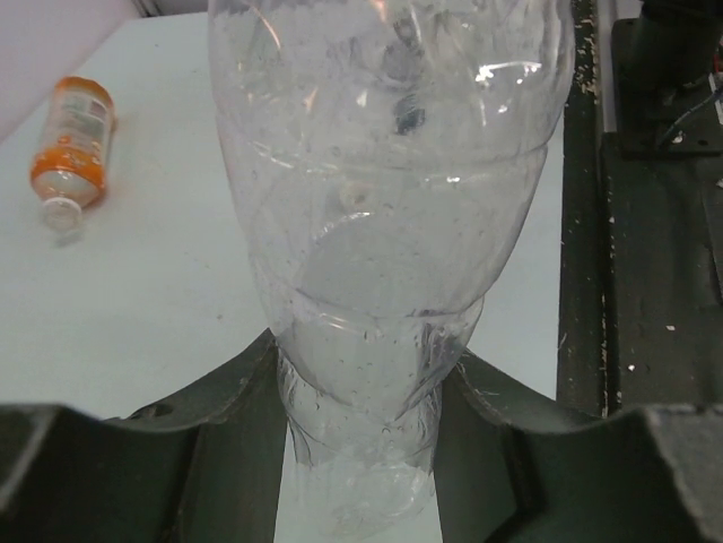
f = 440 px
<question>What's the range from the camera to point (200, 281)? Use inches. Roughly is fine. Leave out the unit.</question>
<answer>15</answer>
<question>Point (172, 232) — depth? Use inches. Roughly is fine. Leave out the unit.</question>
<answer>16</answer>
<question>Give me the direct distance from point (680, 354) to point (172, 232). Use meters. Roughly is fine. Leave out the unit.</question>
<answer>0.41</answer>
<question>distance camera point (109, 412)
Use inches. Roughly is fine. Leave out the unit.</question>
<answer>13</answer>
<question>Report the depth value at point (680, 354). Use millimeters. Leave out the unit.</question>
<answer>258</answer>
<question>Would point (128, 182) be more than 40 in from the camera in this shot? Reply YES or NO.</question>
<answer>NO</answer>
